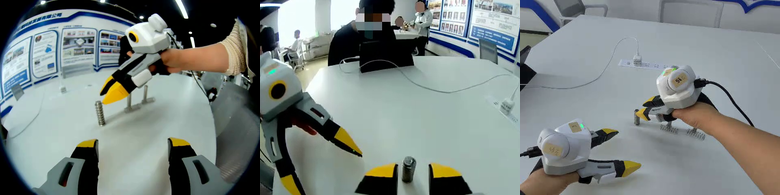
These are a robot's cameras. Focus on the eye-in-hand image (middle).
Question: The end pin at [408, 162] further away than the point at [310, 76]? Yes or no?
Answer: no

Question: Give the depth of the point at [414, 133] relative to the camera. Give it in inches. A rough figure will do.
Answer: 9 in

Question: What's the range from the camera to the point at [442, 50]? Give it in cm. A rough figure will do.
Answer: 315 cm

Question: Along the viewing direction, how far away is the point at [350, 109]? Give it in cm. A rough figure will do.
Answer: 30 cm

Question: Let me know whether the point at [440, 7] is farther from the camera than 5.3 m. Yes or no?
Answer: no

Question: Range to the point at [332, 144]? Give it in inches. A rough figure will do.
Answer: 8 in

